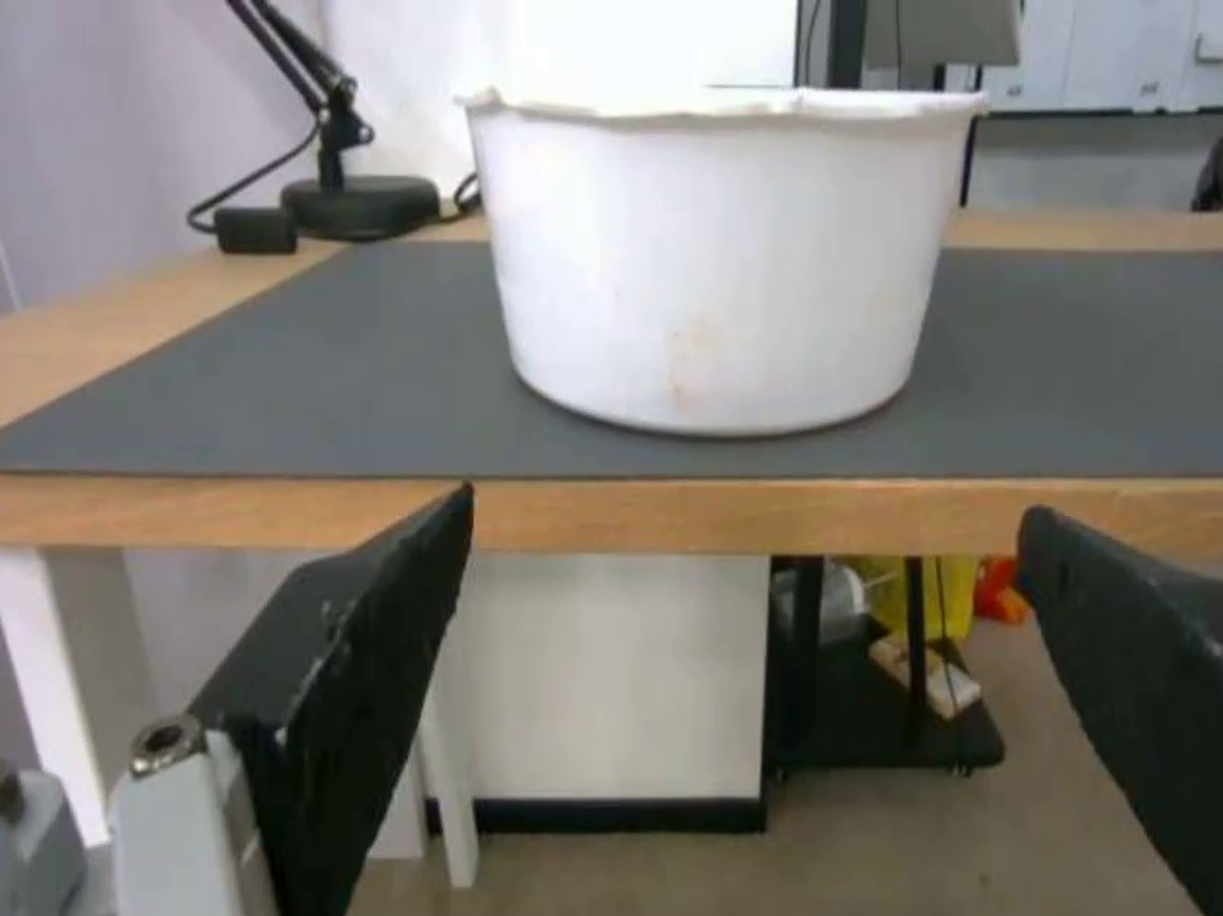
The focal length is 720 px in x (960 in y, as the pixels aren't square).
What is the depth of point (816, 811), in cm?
125.7
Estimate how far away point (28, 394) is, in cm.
31.7
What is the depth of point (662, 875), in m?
1.15
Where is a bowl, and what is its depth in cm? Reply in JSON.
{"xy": [719, 266], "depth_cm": 25.7}
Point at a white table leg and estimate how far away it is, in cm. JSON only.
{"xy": [30, 661], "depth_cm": 35.3}
